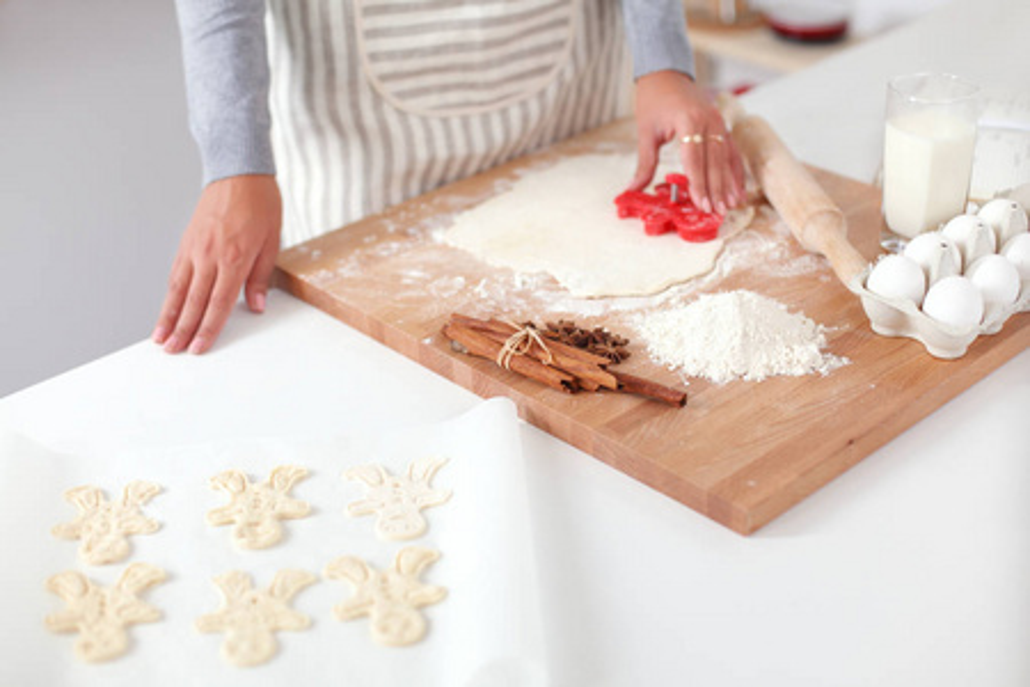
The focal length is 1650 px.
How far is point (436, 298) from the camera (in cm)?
129.8
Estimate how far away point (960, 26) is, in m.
1.813
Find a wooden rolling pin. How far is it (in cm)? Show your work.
Pixel: (793, 191)
Opposite edges: (722, 95), (854, 275)
Size in pixels = √((854 - 722)² + (275 - 95)²) = 223 px
Real size ≈ 18.2 cm
Distance from the camera = focal length × real size / size in pixels = 1650 × 18.2 / 223 = 134.7 cm
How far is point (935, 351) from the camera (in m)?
1.177
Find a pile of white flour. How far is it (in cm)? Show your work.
Pixel: (735, 340)
Opposite edges: (637, 328), (845, 360)
Size in pixels = √((845 - 637)² + (360 - 328)²) = 210 px
Real size ≈ 15.1 cm
Distance from the camera = focal length × real size / size in pixels = 1650 × 15.1 / 210 = 118.6 cm
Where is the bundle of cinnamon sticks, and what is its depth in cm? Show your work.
Pixel: (548, 358)
Opposite edges: (445, 326), (685, 401)
Size in pixels = √((685 - 445)² + (401 - 326)²) = 251 px
Real size ≈ 18.1 cm
Distance from the camera = focal length × real size / size in pixels = 1650 × 18.1 / 251 = 119.0 cm
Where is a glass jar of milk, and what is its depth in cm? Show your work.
Pixel: (928, 149)
Opposite edges: (912, 237), (939, 74)
Size in pixels = √((939 - 912)² + (237 - 74)²) = 165 px
Real size ≈ 12.6 cm
Distance from the camera = focal length × real size / size in pixels = 1650 × 12.6 / 165 = 126.0 cm
